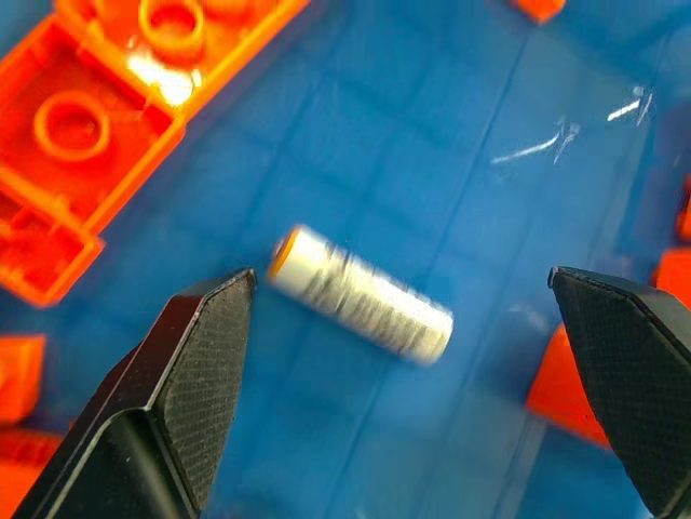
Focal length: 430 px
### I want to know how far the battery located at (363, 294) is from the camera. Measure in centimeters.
10.5 cm

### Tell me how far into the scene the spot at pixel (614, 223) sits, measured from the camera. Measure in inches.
5.7 in

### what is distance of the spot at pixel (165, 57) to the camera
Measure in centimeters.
9.1 cm

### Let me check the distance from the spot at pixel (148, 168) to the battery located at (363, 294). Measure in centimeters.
5.6 cm

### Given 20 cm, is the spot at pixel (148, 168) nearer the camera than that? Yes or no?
yes

